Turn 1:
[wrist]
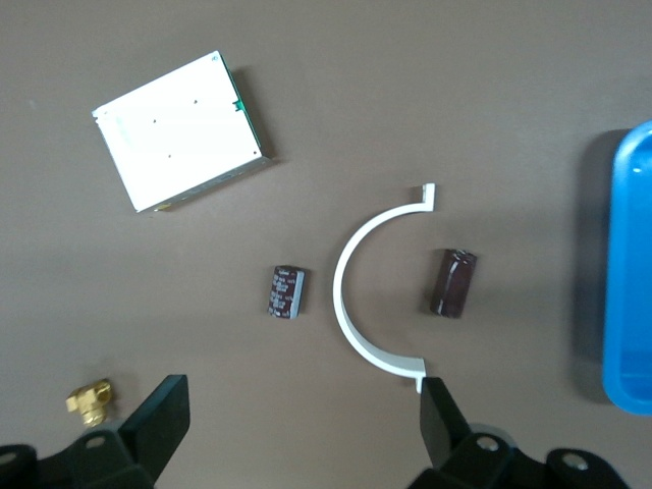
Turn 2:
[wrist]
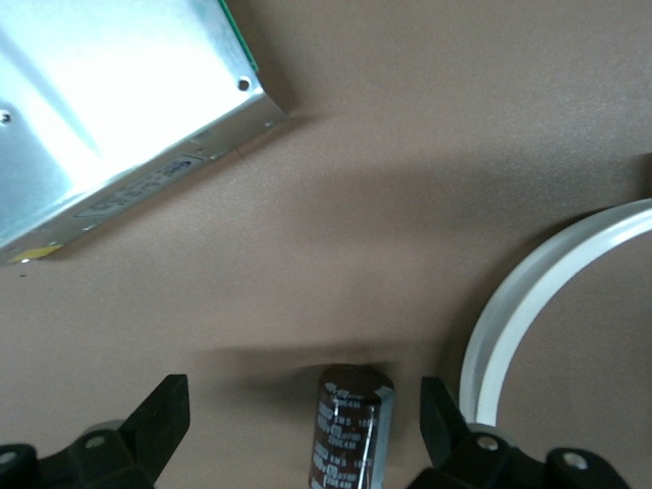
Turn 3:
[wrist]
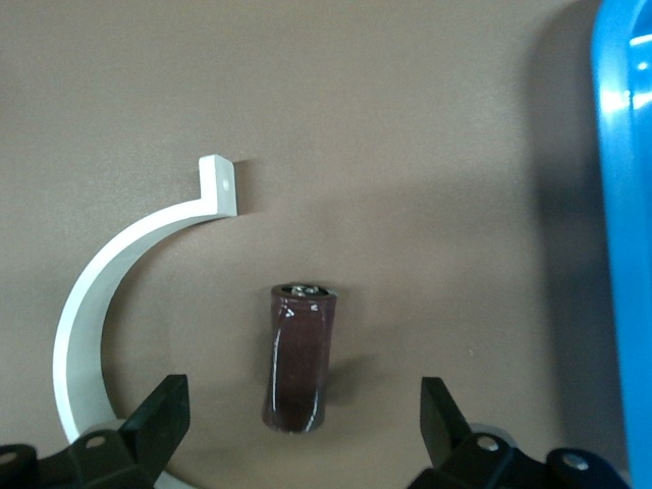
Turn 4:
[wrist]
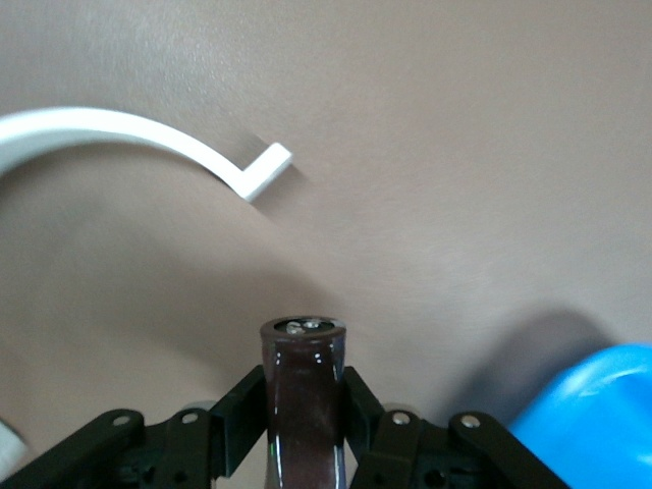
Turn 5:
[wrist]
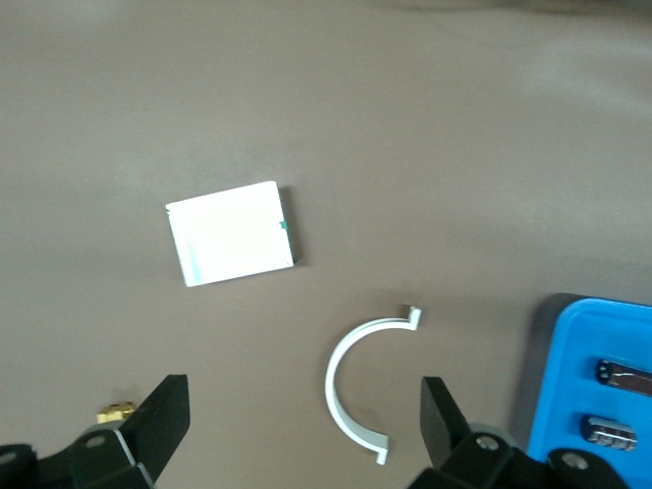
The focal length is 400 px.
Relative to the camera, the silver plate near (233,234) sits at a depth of 45.1 centimeters.
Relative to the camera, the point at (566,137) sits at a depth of 44.6 centimeters.
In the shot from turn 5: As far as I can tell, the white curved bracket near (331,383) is 47.5 centimeters from the camera.
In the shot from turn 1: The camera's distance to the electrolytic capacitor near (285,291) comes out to 37.3 centimeters.
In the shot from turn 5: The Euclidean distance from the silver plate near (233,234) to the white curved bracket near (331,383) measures 21.4 centimeters.
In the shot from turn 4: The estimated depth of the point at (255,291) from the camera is 18.0 centimeters.
